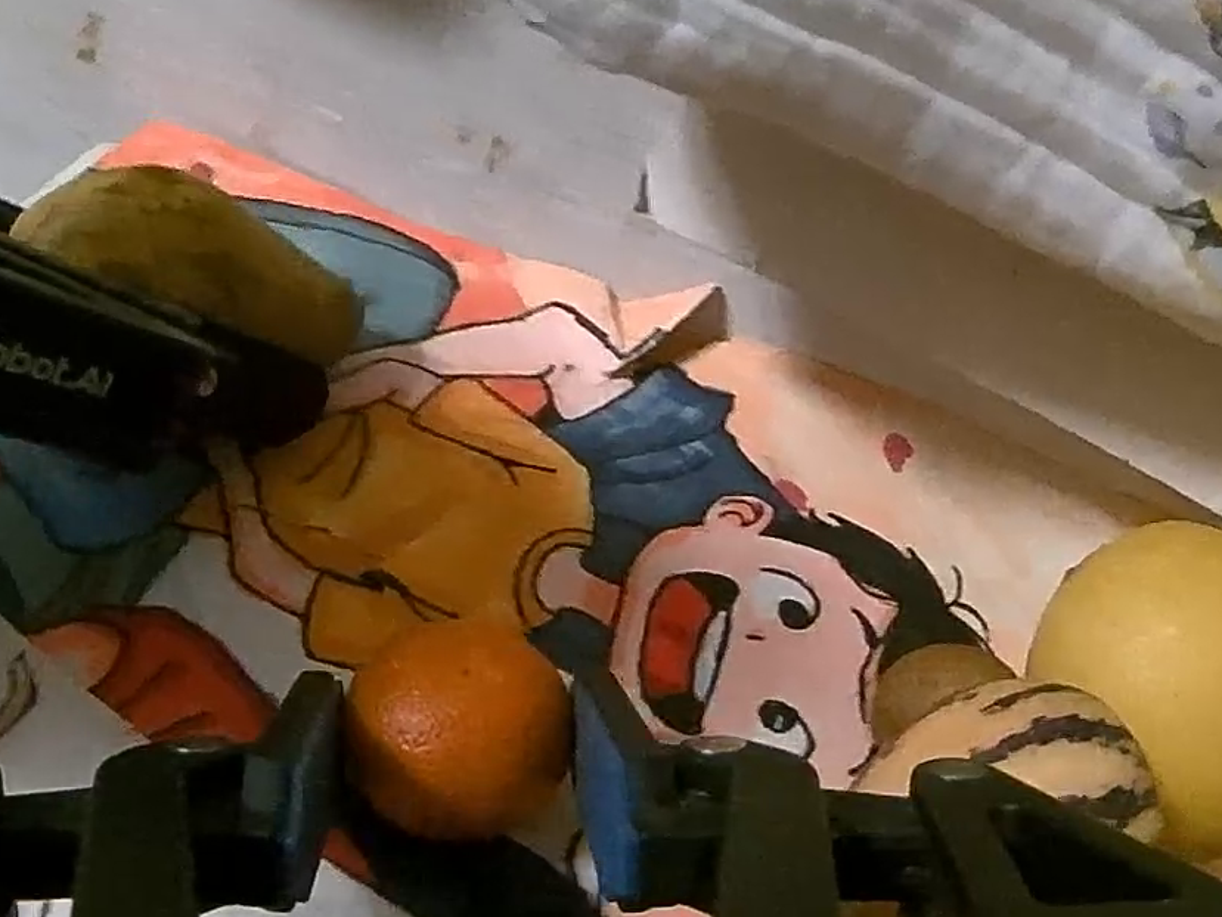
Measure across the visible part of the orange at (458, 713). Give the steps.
Actual size ≈ 2.9 cm
Edge pixels: (458, 619), (458, 839)
Size in pixels = 839 - 619 = 220 px
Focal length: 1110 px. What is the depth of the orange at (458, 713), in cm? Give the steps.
Distance from the camera = focal length * actual size / size in pixels = 1110 * 2.9 / 220 = 14.6 cm
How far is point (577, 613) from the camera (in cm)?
19.7
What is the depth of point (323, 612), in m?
0.193
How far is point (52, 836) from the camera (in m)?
0.088
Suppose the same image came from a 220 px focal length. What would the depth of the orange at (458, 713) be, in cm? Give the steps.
Distance from the camera = focal length * actual size / size in pixels = 220 * 2.9 / 220 = 2.9 cm
